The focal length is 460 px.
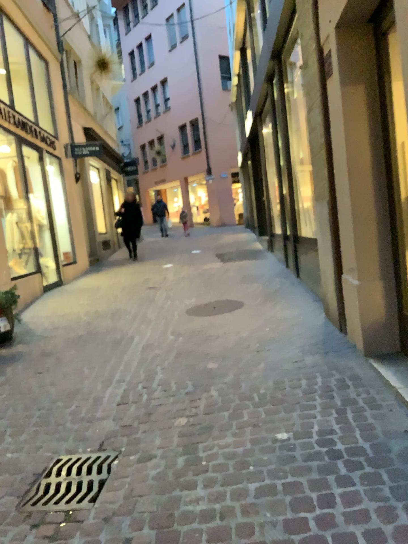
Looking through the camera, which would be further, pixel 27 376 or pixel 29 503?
pixel 27 376

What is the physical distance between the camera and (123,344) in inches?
173

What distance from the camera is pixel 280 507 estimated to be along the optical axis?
6.01 feet

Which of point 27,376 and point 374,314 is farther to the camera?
point 27,376

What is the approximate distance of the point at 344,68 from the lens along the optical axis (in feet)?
10.2

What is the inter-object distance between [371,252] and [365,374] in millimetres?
838

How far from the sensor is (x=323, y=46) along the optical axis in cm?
343

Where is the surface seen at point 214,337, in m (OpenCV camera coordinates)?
(0.11, 0.66, 4.20)

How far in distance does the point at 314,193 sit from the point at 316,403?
219 cm

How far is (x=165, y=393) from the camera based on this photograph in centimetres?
315

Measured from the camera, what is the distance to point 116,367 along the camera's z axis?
3.77 metres

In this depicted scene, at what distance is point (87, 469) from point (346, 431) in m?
1.35

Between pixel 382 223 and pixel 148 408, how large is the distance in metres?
2.01

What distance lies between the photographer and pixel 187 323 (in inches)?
190

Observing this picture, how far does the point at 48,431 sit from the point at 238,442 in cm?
122

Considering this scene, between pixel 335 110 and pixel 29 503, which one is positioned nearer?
pixel 29 503

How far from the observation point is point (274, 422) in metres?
2.52

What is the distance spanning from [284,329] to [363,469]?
86.0 inches

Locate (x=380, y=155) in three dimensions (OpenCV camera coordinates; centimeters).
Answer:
(121, -75, 310)

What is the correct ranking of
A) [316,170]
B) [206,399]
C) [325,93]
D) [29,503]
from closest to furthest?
1. [29,503]
2. [206,399]
3. [325,93]
4. [316,170]

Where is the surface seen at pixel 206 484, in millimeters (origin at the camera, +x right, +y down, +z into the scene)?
(14, 988, 2061)

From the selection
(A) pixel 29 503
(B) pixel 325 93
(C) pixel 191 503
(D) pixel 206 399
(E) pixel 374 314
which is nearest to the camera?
(C) pixel 191 503

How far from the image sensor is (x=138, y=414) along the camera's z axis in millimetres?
2893
